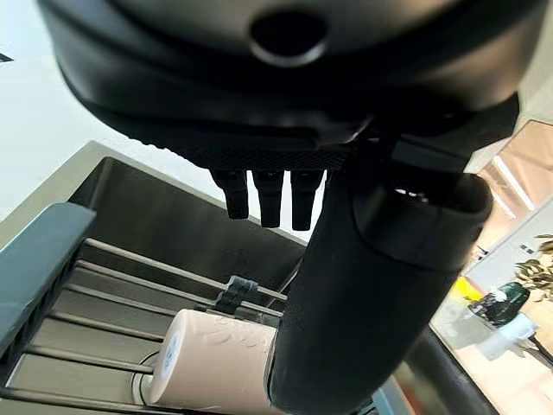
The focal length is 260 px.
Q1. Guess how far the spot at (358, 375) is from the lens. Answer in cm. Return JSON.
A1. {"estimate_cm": 8.1}

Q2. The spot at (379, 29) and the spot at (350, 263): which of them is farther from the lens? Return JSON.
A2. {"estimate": "spot at (350, 263)"}

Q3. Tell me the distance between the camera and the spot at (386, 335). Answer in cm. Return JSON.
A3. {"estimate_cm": 7.3}

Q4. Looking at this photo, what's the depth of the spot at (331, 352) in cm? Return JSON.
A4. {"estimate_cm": 7.9}

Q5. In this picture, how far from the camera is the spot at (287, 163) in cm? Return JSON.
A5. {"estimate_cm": 8.1}

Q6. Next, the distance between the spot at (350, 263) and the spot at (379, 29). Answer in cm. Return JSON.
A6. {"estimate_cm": 5.1}

